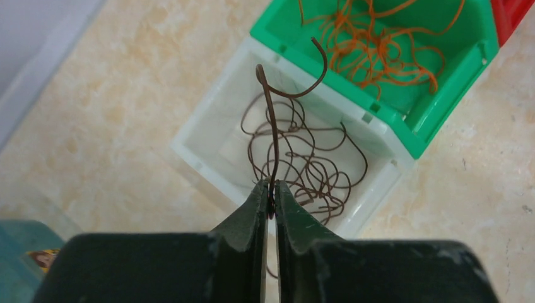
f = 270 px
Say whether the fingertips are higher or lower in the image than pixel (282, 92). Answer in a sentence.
The fingertips are lower in the image.
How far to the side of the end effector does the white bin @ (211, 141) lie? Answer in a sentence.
Compared with the fingertips, the white bin @ (211, 141) sits off to the side by 0.06 m left.
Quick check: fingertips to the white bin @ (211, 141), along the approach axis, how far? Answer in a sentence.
Measured along the approach axis, the fingertips are short of the white bin @ (211, 141) by 0.11 m.
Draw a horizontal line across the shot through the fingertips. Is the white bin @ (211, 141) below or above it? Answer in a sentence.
In the shot, the white bin @ (211, 141) is above the fingertips.
